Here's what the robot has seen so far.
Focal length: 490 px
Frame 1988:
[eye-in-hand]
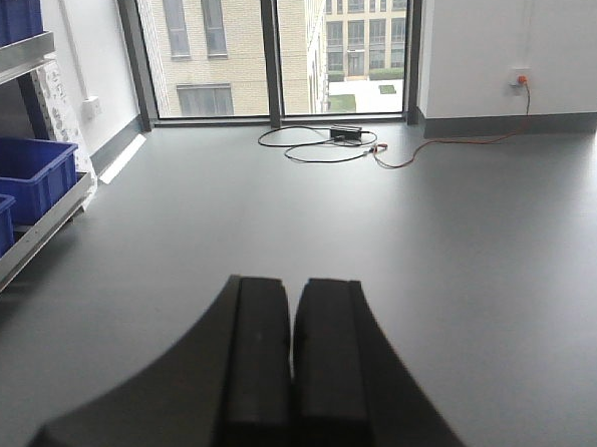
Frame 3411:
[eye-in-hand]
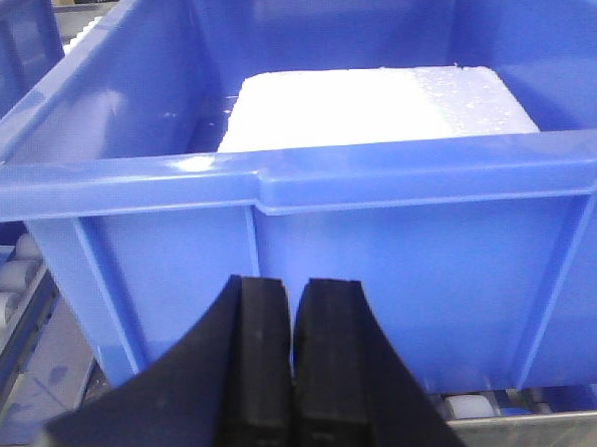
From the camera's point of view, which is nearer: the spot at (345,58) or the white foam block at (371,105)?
the white foam block at (371,105)
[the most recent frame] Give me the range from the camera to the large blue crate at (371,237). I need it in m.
0.21 m
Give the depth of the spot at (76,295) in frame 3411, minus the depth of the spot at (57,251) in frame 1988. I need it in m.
-1.61 m
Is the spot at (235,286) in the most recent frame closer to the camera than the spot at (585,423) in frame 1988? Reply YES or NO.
YES
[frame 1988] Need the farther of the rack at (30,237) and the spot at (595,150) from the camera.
the spot at (595,150)
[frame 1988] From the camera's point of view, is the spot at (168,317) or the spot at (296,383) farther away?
the spot at (168,317)
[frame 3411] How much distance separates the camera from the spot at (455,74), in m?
0.47 m
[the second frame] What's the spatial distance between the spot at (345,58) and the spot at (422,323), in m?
0.43 m
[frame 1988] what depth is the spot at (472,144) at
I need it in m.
2.47 m
